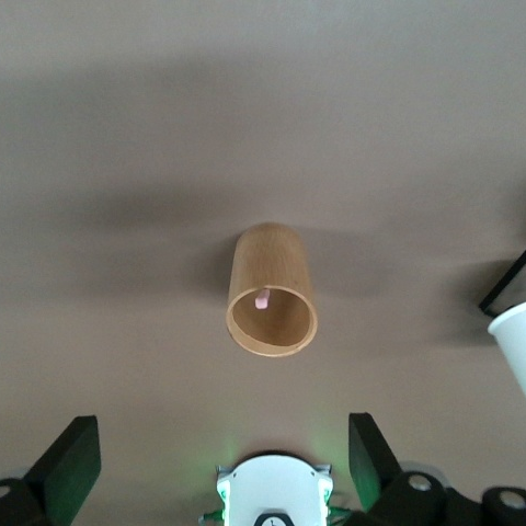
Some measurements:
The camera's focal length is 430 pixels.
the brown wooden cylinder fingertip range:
256 millimeters
